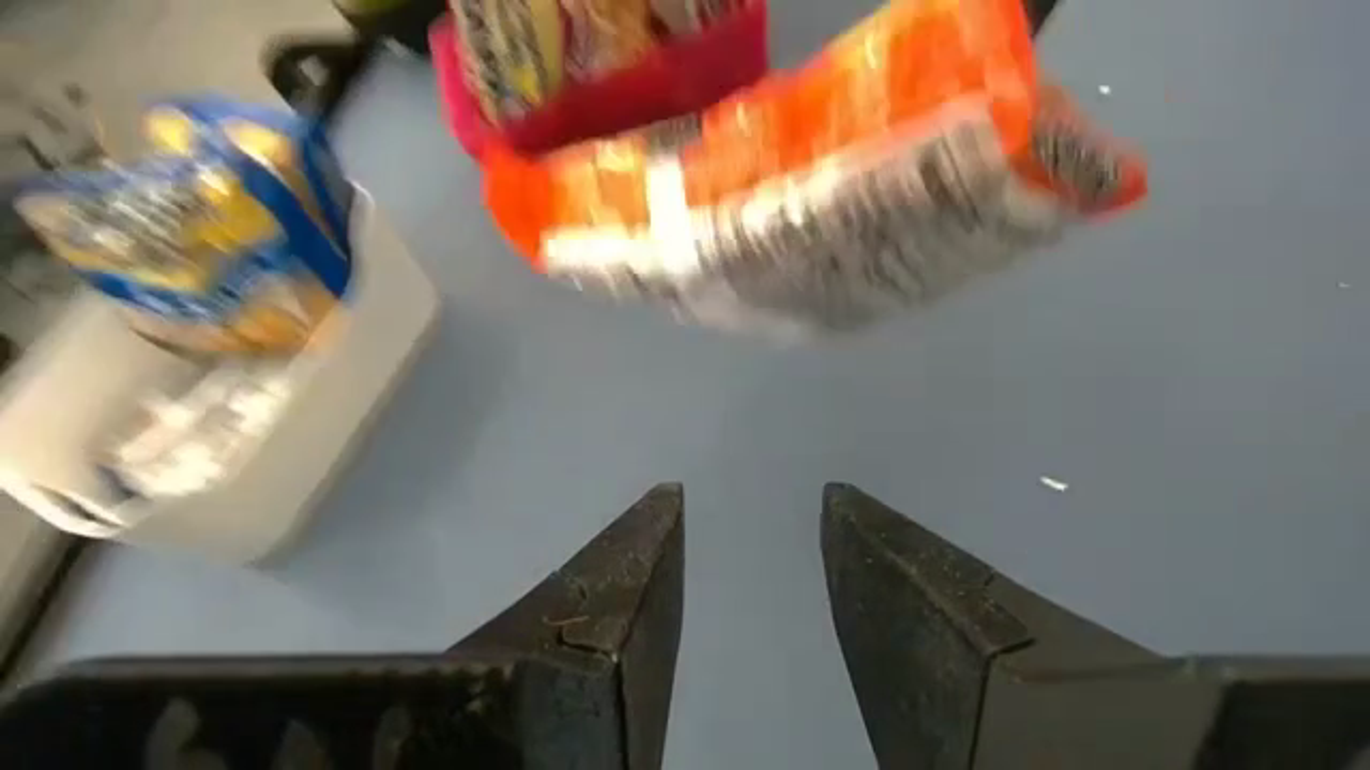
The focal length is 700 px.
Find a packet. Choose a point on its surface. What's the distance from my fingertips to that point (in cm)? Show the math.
Where the fingertips would meet: pixel (755, 512), depth ~ 11.0 cm
Packet: pixel (198, 232), depth ~ 29.4 cm
Ahead = object depth - fingertip depth = 29.4 - 11.0 = 18.4 cm
Right of the fingertips ~ -22.2 cm
Down from the fingertips ~ -8.7 cm
Distance = sqrt(ahead**2 + right**2 + down**2) = sqrt(18.4**2 + (-22.2)**2 + (-8.7)**2) = 30.1 cm
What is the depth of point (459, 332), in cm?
38.7
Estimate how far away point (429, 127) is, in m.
0.494
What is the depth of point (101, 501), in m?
0.342
